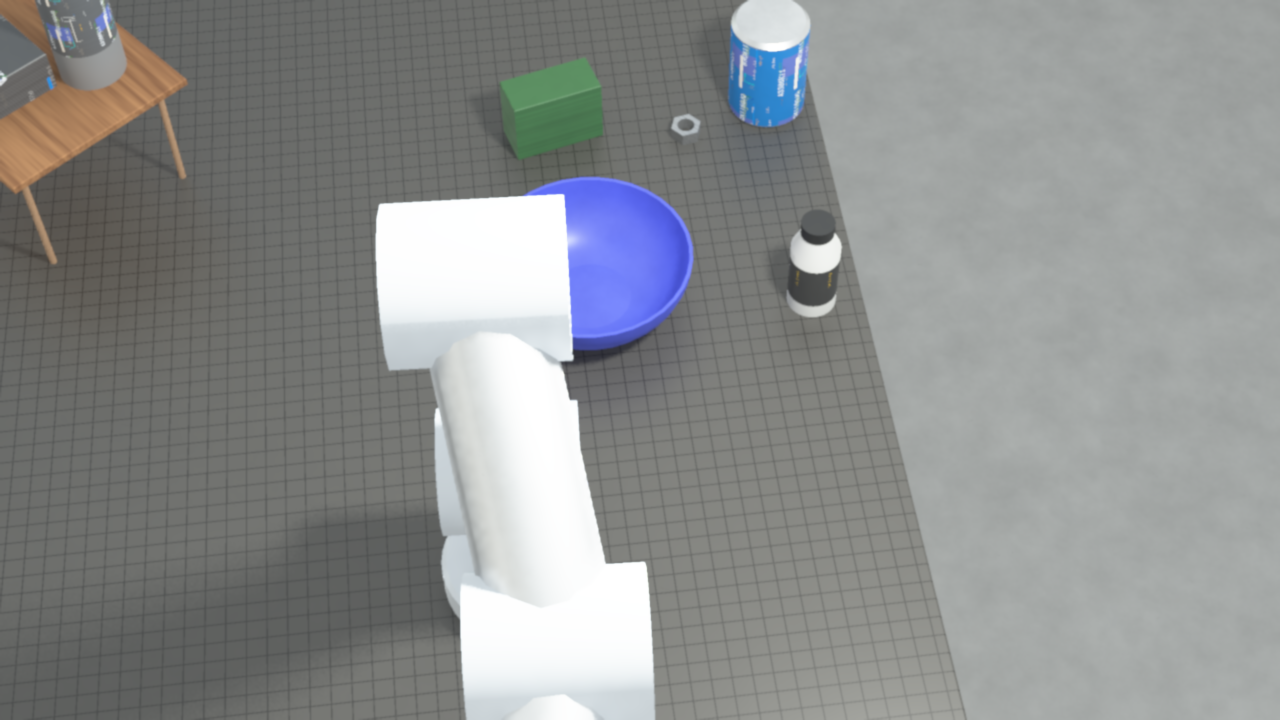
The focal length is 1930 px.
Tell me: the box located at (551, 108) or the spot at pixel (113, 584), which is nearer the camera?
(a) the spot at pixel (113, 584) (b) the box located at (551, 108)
a
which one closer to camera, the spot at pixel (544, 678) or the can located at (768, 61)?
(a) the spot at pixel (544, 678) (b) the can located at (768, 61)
a
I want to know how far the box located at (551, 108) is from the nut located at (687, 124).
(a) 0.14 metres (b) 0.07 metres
a
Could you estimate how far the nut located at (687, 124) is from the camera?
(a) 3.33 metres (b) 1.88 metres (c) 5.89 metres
b
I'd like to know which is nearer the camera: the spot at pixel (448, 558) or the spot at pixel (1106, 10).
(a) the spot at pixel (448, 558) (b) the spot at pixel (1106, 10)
a
